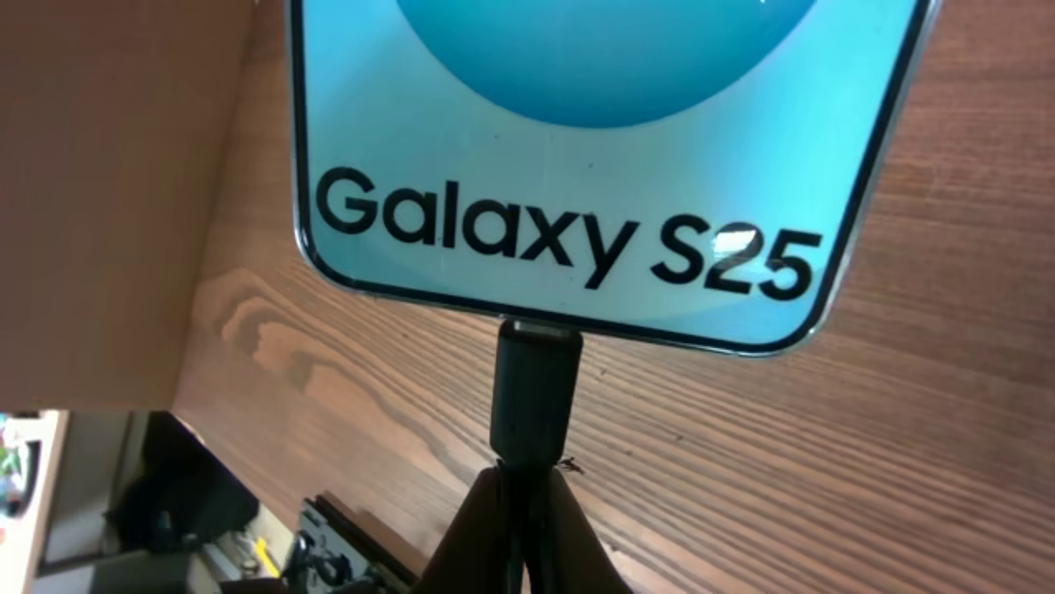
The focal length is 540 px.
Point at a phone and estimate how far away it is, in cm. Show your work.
Position in the image: (587, 164)
Opposite edges: (295, 177), (874, 177)
Size in pixels = 874 - 295 = 579 px
Physical size ≈ 6.7 cm
Depth = focal length * physical size / size in pixels = 540 * 6.7 / 579 = 6.2 cm
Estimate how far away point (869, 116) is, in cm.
5.5
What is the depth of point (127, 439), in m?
1.80
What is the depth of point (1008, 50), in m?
0.25
